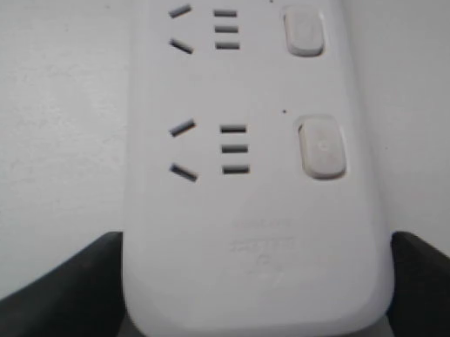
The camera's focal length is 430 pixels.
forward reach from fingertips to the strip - 0.8 centimetres
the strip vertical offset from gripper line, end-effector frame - Up: 2.2 centimetres
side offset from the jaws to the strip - Left: 0.3 centimetres
